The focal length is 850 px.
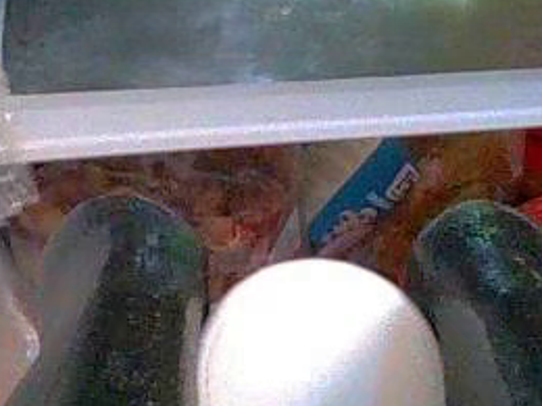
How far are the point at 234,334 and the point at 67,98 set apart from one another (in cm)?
24.7

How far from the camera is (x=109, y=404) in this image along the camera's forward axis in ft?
0.209

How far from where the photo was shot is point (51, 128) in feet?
0.975

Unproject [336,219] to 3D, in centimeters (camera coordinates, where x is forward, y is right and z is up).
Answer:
(44.9, 3.4, -0.9)

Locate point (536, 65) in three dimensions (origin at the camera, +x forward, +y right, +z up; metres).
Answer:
(0.390, 0.121, 0.063)

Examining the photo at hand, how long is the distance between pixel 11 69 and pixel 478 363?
318 millimetres

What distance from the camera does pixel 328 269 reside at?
9.0cm

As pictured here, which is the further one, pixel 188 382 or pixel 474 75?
pixel 474 75

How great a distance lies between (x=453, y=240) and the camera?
3.64 inches

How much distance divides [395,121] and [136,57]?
12.2 cm

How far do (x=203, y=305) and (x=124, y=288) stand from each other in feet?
0.039

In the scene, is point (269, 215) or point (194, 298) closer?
point (194, 298)

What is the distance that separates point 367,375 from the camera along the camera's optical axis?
0.084 m

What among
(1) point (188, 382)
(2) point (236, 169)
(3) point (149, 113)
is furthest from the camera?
(2) point (236, 169)

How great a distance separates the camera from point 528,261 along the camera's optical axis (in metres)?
0.087

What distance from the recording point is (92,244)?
9.1 centimetres

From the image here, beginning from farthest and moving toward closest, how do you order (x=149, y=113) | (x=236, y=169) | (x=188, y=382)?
(x=236, y=169)
(x=149, y=113)
(x=188, y=382)

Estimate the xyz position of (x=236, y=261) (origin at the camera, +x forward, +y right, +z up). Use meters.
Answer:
(0.420, -0.017, -0.029)

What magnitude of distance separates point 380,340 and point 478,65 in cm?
32.2

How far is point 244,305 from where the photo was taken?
0.086 meters

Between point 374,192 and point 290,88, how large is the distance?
0.117 metres

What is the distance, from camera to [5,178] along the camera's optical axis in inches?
11.59
